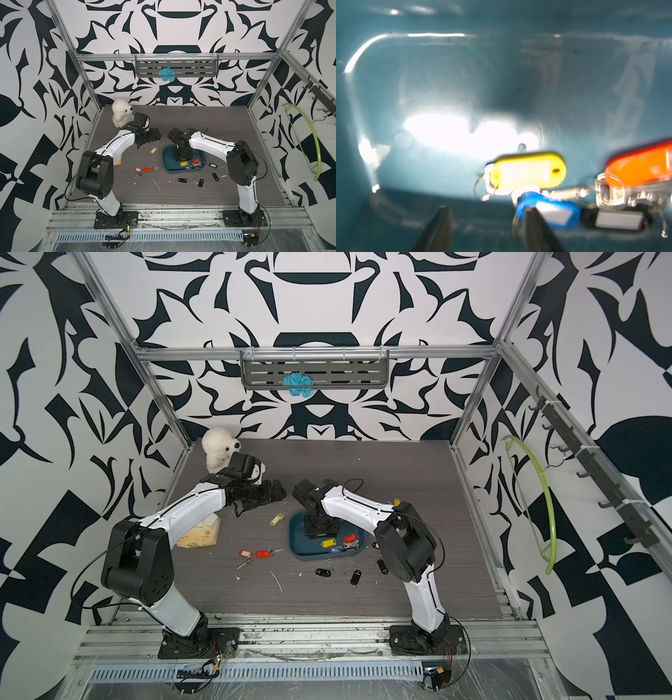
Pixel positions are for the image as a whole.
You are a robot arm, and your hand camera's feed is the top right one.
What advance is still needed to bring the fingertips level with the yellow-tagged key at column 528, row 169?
Around 3.7 cm to go.
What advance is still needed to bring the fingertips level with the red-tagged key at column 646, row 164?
Around 3.3 cm to go.
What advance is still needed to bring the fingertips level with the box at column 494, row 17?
Around 4.6 cm to go.
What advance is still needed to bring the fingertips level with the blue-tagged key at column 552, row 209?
Around 3.1 cm to go.
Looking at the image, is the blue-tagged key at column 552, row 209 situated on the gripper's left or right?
Right.
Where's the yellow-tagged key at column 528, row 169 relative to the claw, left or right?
Right!
